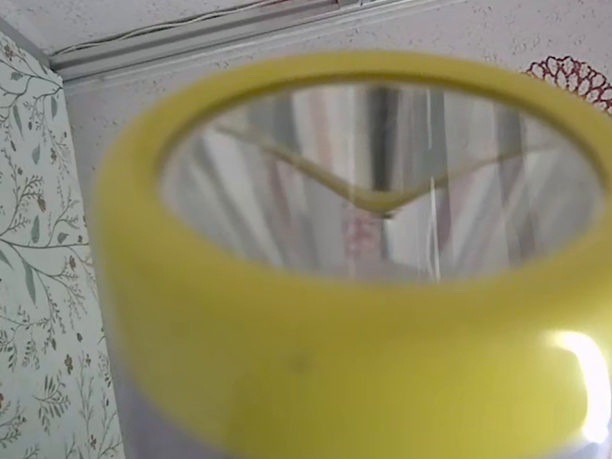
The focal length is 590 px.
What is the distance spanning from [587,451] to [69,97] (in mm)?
810

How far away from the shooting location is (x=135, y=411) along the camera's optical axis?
68 millimetres

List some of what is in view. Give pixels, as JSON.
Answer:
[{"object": "lens", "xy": [380, 186]}]

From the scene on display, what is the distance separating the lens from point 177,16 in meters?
0.74

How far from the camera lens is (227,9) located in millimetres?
749

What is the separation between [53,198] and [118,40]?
22.1cm

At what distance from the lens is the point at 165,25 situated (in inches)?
29.53

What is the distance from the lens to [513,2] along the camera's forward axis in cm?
79.9

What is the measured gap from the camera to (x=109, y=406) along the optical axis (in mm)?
665

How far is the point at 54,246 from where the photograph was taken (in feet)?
2.01

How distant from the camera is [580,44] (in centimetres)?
79.4

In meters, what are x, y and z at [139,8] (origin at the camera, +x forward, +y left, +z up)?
(0.698, 0.192, 0.246)

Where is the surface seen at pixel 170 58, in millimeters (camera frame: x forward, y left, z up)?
(770, 171, 211)
